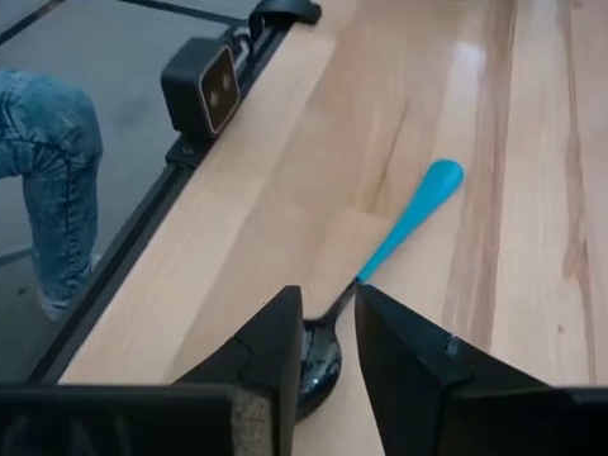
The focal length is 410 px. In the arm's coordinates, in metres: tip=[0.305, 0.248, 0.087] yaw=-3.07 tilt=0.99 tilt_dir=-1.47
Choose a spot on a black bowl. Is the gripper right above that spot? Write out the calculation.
Black bowl: pixel (321, 361)
Spot straight below the gripper: (320, 379)
Offset right in the picture: about 0.001 m
Offset up in the picture: about 0.008 m
Picture right, in the arm's axes = (cos(yaw), sin(yaw)) = (cos(-3.07), sin(-3.07)) = (-0.997, -0.072)
Picture up, in the arm's axes = (-sin(yaw), cos(yaw)) = (0.072, -0.997)
Move = offset right * picture right + offset up * picture up = 0.001 * (-0.997, -0.072) + 0.008 * (0.072, -0.997) = (0.000, -0.008) m
Target = tip + move = (0.305, 0.248) + (0.000, -0.008) = (0.305, 0.240) m
Length of the move = sqrt(0.000^2 + (-0.008)^2) = 0.008 m
Lined up (within 0.02 m)? 0.008 < 0.02, so yes
